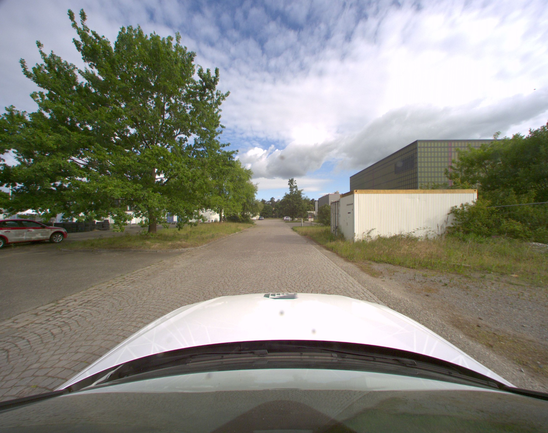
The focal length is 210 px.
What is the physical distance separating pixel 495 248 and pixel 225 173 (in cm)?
1204

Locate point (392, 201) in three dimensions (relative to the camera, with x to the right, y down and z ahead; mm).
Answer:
(5733, -697, 10216)

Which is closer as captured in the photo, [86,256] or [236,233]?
[86,256]

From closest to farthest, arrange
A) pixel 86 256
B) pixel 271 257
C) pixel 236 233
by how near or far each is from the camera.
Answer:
pixel 271 257, pixel 86 256, pixel 236 233

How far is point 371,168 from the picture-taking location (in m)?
36.8

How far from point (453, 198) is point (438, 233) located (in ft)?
6.22

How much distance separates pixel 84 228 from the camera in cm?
2095

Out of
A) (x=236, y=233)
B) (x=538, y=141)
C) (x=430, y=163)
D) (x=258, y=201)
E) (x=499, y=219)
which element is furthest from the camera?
(x=258, y=201)

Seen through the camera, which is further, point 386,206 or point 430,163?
point 430,163

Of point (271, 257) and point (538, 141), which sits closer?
point (271, 257)

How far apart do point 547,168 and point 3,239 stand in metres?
27.1

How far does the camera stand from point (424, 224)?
10.2m

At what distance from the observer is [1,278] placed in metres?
5.12

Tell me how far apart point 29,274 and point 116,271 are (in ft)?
6.35

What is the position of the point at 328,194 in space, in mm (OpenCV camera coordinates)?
(16776, -6727, 68498)

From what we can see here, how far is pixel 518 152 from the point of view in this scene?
38.8ft

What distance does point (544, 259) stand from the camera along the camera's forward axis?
6337 millimetres

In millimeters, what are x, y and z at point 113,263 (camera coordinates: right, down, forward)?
(-5487, 1575, 6855)

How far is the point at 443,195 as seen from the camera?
10.2m

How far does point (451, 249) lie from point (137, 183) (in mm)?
12646

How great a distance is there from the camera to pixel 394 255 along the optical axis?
6.94 m

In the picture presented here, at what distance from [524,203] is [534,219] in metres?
0.78

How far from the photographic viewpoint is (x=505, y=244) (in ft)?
26.2
